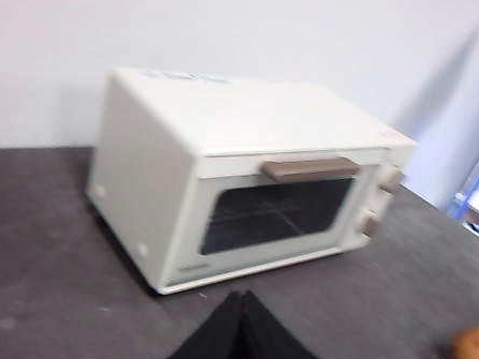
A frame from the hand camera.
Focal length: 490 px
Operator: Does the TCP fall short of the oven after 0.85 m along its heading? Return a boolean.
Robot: False
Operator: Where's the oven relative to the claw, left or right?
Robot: Right
